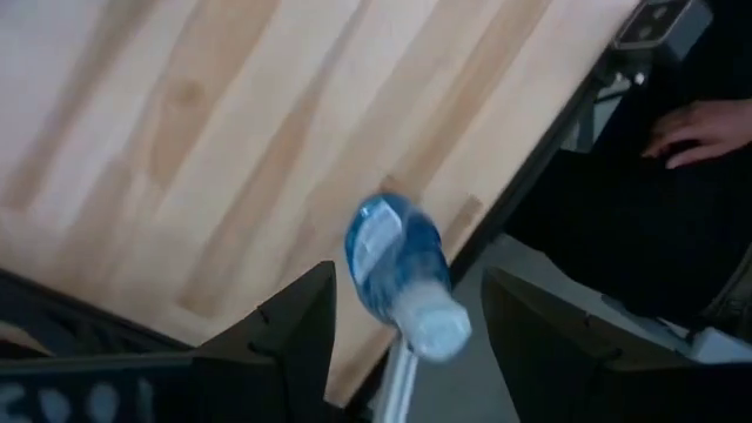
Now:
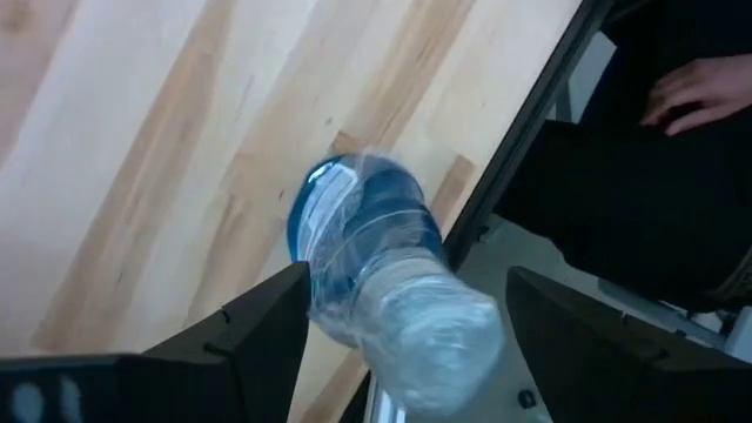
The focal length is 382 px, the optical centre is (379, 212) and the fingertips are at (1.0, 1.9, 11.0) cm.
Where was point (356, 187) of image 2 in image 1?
[401, 230]
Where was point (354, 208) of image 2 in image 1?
[400, 250]
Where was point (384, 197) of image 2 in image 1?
[418, 242]
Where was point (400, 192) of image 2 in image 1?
[426, 239]
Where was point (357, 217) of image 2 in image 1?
[402, 258]
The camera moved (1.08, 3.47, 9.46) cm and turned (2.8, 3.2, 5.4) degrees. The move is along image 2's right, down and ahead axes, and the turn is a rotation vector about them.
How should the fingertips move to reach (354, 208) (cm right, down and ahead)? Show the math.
In image 1: (400, 250)
Lens distortion: small
With the camera's turn undone = (400, 250) rotated by (-2.8, -3.2, -5.4) degrees = (383, 268)
Parallax in y = 268 - 208 = 60 px
Pixels from centre = 268 - 212 = 56 px
Depth = (focal length * move down - pixels from centre * move ahead) / parallax = (382 * 3.47 - 56 * 9.46) / 60 = (1325.54 - 529.76) / 60 = 795.78 / 60 = 13.3 cm
Right of the camera = (x - centre x) * depth / focal length = (354 - 379) * 13.3 / 382 = -0.9 cm
Down from the camera = (y - centre y) * depth / focal length = (208 - 212) * 13.3 / 382 = -0.1 cm
From the fingertips = (right, down, depth) - fingertips = (-0.9, -0.1, 13.3) - (1.0, 1.9, 11.0) = (-1.9, -2.0, 2.3) cm
Between the fingers? no
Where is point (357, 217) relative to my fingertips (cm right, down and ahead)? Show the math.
In image 1: (402, 258)
Lens distortion: small
With the camera's turn undone = (402, 258) rotated by (-2.8, -3.2, -5.4) degrees = (386, 276)
Parallax in y = 276 - 217 = 59 px
Pixels from centre = 276 - 212 = 64 px
Depth = (focal length * move down - pixels from centre * move ahead) / parallax = (382 * 3.47 - 64 * 9.46) / 59 = (1325.54 - 605.44) / 59 = 720.1 / 59 = 12.2 cm
Right of the camera = (x - centre x) * depth / focal length = (357 - 379) * 12.2 / 382 = -0.7 cm
Down from the camera = (y - centre y) * depth / focal length = (217 - 212) * 12.2 / 382 = 0.2 cm
From the fingertips = (right, down, depth) - fingertips = (-0.7, 0.2, 12.2) - (1.0, 1.9, 11.0) = (-1.7, -1.7, 1.2) cm
Between the fingers? no
